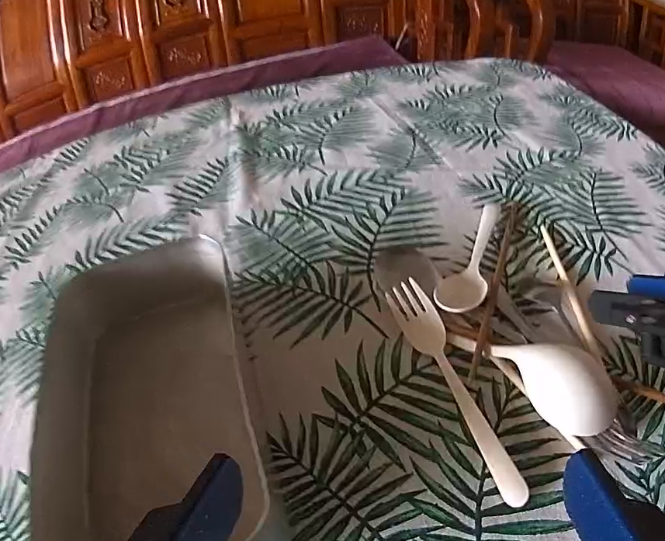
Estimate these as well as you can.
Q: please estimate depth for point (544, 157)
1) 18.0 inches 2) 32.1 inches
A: 1)
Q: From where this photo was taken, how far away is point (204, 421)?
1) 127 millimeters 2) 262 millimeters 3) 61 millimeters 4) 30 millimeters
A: 2)
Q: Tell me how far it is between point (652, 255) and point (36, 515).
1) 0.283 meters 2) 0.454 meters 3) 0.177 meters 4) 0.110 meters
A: 2)
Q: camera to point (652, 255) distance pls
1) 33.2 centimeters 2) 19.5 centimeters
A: 1)
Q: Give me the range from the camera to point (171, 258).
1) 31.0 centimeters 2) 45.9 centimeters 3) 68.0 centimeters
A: 1)
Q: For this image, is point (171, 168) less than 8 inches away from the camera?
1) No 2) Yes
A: 1)
